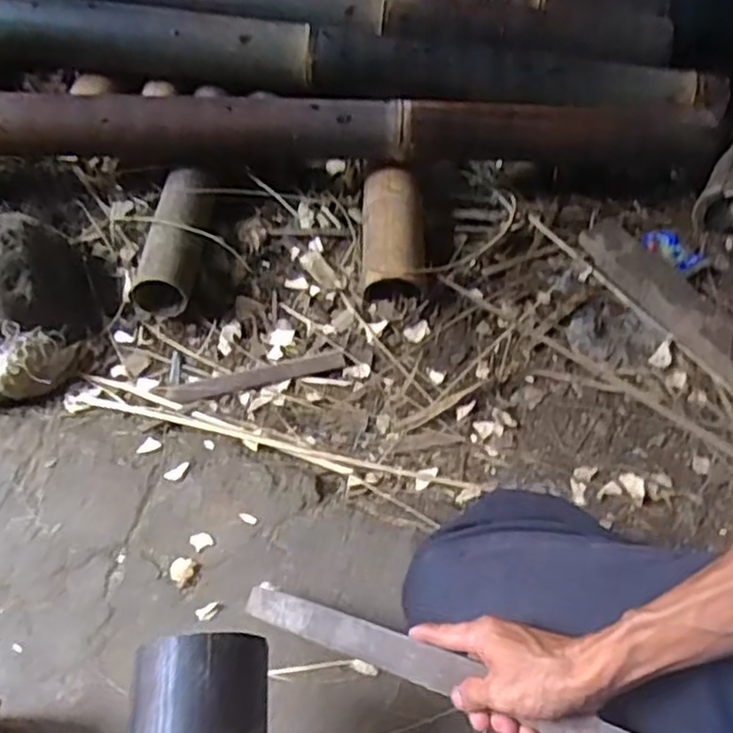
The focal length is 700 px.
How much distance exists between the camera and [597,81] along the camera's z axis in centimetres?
89.2

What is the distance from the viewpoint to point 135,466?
2.338 feet

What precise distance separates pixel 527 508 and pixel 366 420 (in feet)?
0.81

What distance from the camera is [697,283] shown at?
87.1cm

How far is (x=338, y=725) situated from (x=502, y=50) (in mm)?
791

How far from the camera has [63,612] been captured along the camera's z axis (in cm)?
63.6

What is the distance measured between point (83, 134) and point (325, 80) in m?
0.31

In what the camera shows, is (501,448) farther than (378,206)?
No

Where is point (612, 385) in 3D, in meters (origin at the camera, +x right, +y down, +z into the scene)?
(0.281, 0.022, 0.788)

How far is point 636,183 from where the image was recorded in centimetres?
97.9

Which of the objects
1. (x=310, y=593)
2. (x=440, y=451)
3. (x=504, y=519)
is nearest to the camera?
(x=504, y=519)

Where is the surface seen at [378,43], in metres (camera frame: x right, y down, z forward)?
(0.017, -0.418, 0.904)

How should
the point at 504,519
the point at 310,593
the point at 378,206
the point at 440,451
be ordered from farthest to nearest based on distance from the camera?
1. the point at 378,206
2. the point at 440,451
3. the point at 310,593
4. the point at 504,519

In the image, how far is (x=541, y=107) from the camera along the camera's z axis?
869 millimetres

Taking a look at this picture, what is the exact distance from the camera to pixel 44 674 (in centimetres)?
60.6

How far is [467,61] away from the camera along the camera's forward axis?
89.2 cm

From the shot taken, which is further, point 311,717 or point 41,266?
point 41,266

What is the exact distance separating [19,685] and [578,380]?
0.63 m

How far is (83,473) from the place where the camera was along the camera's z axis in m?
0.71

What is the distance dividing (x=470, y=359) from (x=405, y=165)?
0.27 m

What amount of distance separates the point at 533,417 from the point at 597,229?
0.29 meters

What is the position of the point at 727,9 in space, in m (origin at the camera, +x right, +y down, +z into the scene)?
(0.602, -0.595, 1.143)

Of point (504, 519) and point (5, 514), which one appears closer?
point (504, 519)
